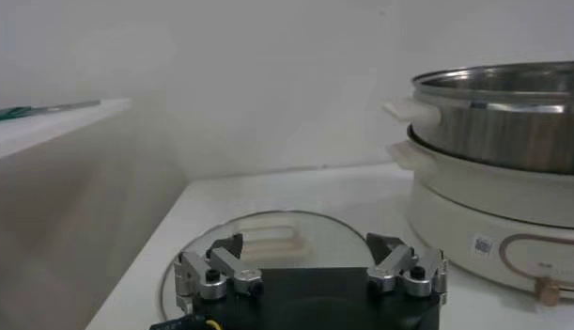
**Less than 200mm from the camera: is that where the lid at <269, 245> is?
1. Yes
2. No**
2.

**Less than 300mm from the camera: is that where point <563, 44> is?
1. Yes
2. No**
2.

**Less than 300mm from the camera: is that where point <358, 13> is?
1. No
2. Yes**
1.

